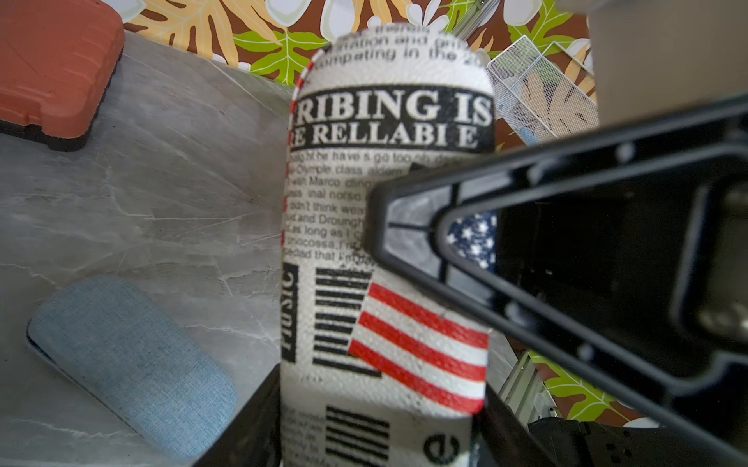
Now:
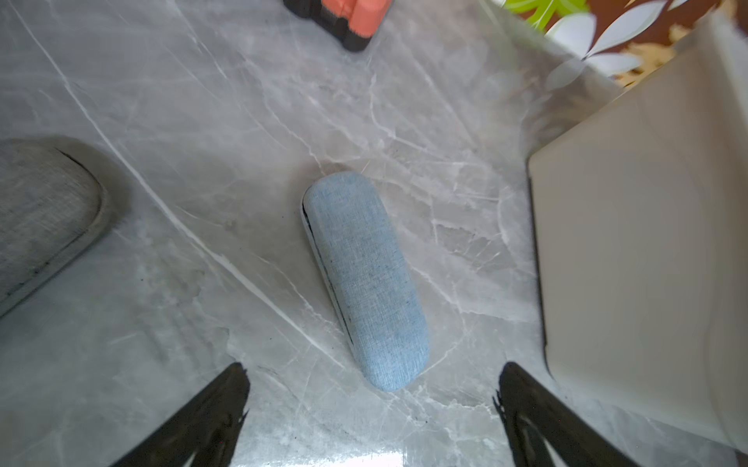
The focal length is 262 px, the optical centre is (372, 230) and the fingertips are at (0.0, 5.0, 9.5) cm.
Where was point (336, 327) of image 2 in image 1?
[126, 432]
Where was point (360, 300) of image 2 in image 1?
[133, 395]
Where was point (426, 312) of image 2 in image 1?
[232, 361]
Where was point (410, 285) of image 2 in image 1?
[195, 350]
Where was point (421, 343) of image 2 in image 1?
[222, 392]
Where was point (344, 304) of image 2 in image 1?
[115, 408]
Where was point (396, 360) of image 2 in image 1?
[196, 423]
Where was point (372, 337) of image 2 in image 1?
[159, 420]
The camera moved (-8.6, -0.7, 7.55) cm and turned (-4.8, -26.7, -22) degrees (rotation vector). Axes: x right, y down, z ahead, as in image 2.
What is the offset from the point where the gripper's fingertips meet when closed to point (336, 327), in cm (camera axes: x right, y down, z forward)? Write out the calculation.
Same point in image 1: (126, 432)
Lens distortion: small
Without the rotation = (126, 432) rotated by (4.8, 26.7, 22) degrees = (264, 298)
Shift in x = 264 - 336 = -72 px
Pixels from centre = 264 - 372 = -108 px
Depth = (focal length * move right - pixels from centre * move ahead) / shift = (262 * (-8.6) - (-108) * 7.55) / (-72) = (-2253.2 - (-815.4)) / (-72) = -1437.8 / (-72) = 20.0 cm
Right of the camera ≈ -2.7 cm
Down from the camera ≈ 6.9 cm
Offset = (right, down, depth) - fingertips = (-2.7, 6.9, 20.0) - (0.0, 5.0, 9.5) = (-2.7, 1.9, 10.5) cm
If I closed now, would that point be between the fingertips? no
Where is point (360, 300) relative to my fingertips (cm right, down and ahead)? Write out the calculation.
Same point in image 1: (133, 395)
Lens distortion: small
Without the rotation = (133, 395) rotated by (4.8, 26.7, 22) degrees = (275, 276)
Shift in x = 275 - 360 = -85 px
Pixels from centre = 275 - 372 = -97 px
Depth = (focal length * move right - pixels from centre * move ahead) / shift = (262 * (-8.6) - (-97) * 7.55) / (-85) = (-2253.2 - (-732.35)) / (-85) = -1520.85 / (-85) = 17.9 cm
Right of the camera ≈ -0.8 cm
Down from the camera ≈ 4.5 cm
Offset = (right, down, depth) - fingertips = (-0.8, 4.5, 17.9) - (0.0, 5.0, 9.5) = (-0.8, -0.5, 8.4) cm
If I closed now, would that point be between the fingertips? no
